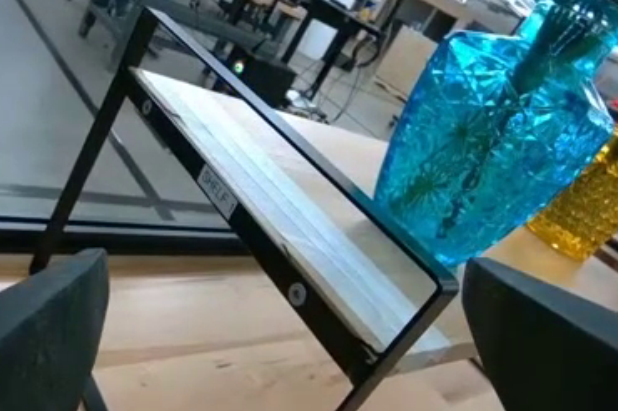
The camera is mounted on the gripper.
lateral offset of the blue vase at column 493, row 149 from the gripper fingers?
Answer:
Right 0.091 m
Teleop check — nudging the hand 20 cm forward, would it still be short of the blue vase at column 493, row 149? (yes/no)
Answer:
No
